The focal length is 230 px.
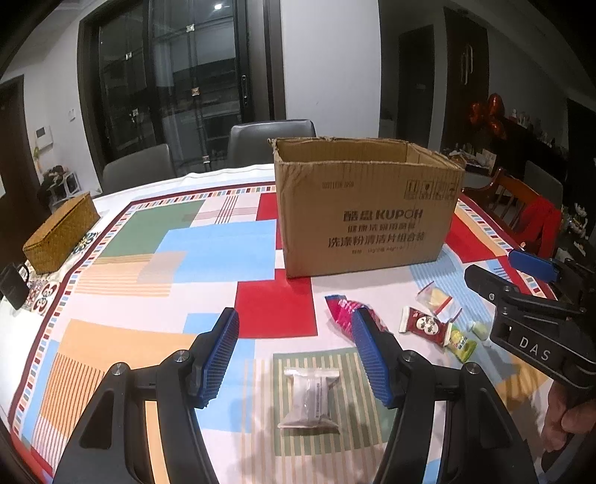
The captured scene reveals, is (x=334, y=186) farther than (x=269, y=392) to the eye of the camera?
Yes

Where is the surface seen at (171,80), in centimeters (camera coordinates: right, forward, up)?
(-83.6, 104.8, 116.5)

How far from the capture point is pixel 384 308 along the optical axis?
0.256 meters

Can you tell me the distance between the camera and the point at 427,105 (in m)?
2.046

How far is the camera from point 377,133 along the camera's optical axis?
1281 millimetres

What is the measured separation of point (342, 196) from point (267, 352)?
17.9cm

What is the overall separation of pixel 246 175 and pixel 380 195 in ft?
1.599

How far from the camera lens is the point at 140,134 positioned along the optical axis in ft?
4.195

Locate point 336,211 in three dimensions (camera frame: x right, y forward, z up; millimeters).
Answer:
(43, 238, 44)

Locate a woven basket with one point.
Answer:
(62, 232)

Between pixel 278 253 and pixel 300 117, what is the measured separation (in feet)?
3.933

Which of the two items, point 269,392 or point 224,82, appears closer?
point 269,392

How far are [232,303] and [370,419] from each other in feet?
0.670

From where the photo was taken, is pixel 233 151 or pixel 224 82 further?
pixel 224 82

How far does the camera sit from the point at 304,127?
861 millimetres

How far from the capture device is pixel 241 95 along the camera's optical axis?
1.171 meters

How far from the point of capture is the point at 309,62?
3.230 feet

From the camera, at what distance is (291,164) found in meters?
0.204
